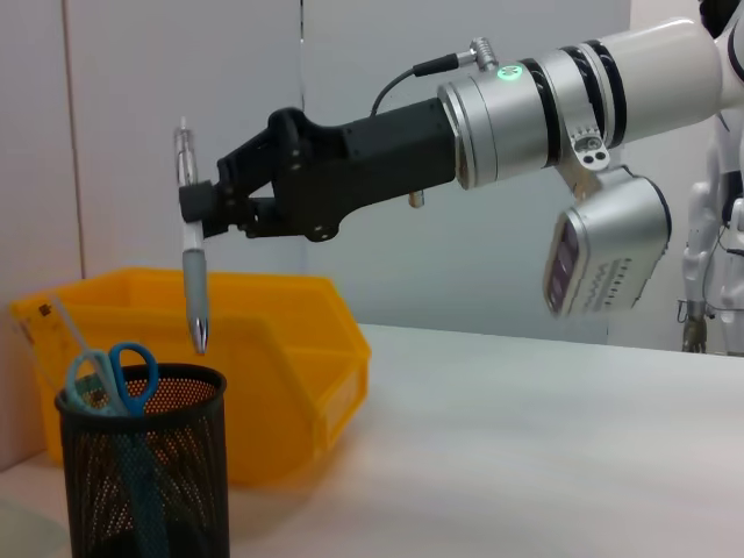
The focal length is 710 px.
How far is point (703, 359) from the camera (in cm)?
73.8
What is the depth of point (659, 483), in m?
0.476
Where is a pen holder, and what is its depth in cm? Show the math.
Location: (145, 477)
Edge pixels: (64, 462), (225, 460)
Apparent span = sqrt((225 - 64)^2 + (462 - 460)^2) = 161 px
Physical span: about 7.5 cm
Depth = focal length * physical span / apparent span = 710 * 7.5 / 161 = 33.1 cm
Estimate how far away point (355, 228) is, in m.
0.928
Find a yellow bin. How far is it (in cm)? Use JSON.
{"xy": [308, 337], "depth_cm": 56.6}
